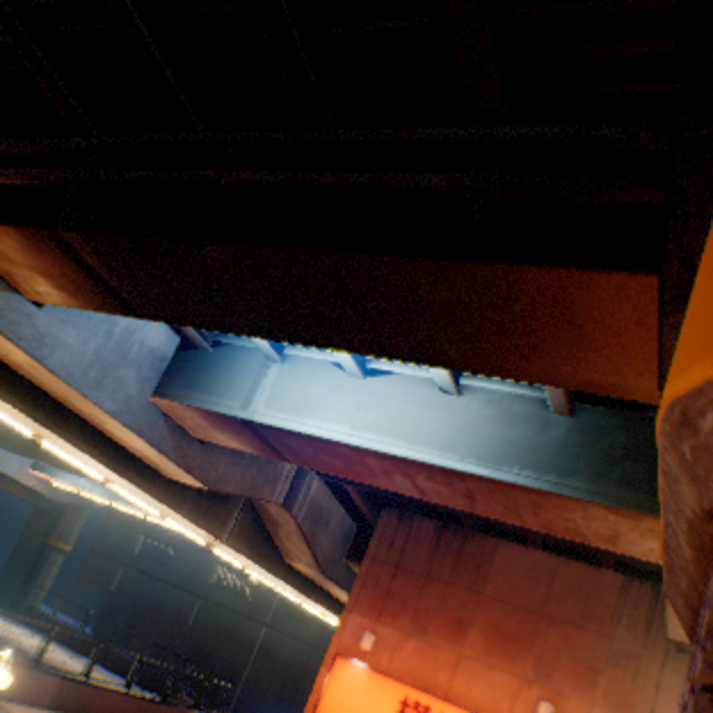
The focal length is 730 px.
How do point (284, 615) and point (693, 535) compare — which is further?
point (284, 615)

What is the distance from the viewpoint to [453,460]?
11.6m

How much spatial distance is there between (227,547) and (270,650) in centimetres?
2862

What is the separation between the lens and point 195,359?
14.6m

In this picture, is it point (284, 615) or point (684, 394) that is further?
point (284, 615)

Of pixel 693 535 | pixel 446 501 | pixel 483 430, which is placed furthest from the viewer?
pixel 446 501

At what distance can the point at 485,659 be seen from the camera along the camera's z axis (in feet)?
55.9

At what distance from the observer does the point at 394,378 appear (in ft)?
41.8

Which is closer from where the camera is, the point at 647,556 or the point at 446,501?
the point at 647,556

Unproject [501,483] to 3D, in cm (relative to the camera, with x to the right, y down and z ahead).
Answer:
(214, 198, 1123)

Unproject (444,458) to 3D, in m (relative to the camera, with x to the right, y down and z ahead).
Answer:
(1.33, 1.67, 11.63)

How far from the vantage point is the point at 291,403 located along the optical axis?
13.2m

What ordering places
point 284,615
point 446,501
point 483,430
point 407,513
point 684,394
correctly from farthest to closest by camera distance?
1. point 284,615
2. point 407,513
3. point 446,501
4. point 483,430
5. point 684,394

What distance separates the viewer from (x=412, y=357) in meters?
8.57

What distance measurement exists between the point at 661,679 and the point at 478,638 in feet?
12.7

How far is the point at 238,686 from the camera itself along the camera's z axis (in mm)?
43726

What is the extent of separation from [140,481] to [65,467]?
653 inches

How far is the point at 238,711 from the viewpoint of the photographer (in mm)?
43318

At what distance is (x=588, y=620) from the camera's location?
16.8m

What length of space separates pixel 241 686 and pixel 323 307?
138 ft

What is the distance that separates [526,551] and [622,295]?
43.2 feet

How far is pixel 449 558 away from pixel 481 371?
1155cm

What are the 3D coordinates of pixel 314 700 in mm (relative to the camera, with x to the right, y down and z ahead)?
(-1108, 8749, 17746)
